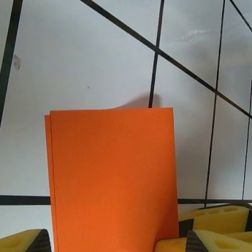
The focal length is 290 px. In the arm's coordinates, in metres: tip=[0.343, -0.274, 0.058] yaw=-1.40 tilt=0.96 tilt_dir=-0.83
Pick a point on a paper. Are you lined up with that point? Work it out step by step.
Paper: pixel (112, 194)
Spot straight below the gripper: (31, 215)
Gap right in the image ≈ 0.047 m
Gap up in the image ≈ 0.003 m
Image right, in the arm's axes = (cos(yaw), sin(yaw)) = (cos(-1.40), sin(-1.40)) = (0.170, -0.985)
Image up, in the arm's axes = (-sin(yaw), cos(yaw)) = (0.985, 0.170)
Move = gap right × image right + gap up × image up = 0.047 × (0.170, -0.985) + 0.003 × (0.985, 0.170) = (0.011, -0.046) m
Goal = tip + move = (0.343, -0.274) + (0.011, -0.046) = (0.354, -0.320) m
Distance to move = √(0.011² + (-0.046)²) = 0.047 m
Lined up (within 0.02 m)? 0.047 ≥ 0.02, so no
